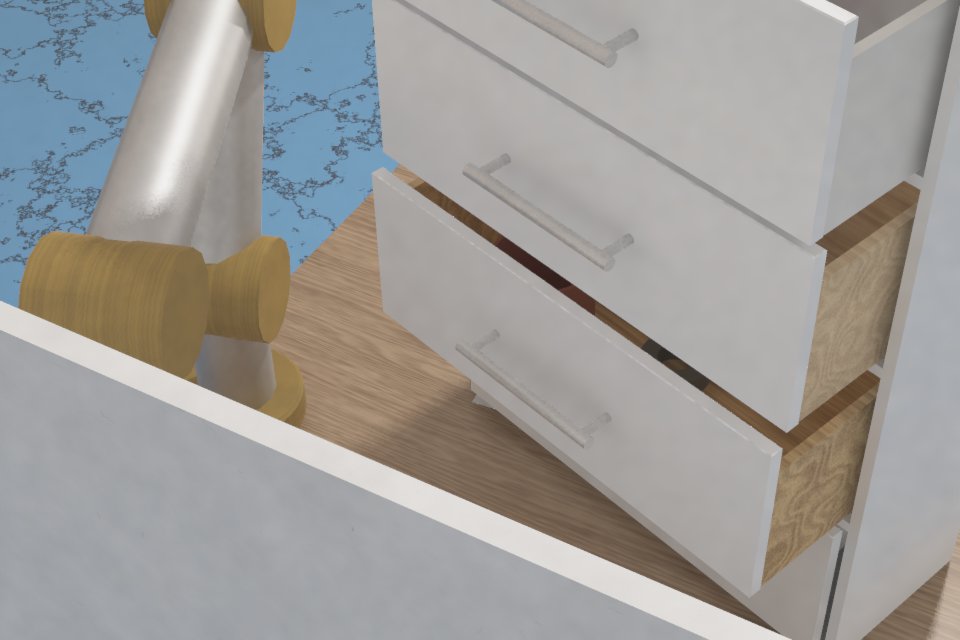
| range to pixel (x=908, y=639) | 5 ft. |
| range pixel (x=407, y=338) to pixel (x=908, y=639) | 2 ft. |
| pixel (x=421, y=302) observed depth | 4 ft. |
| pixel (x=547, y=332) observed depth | 4 ft. |
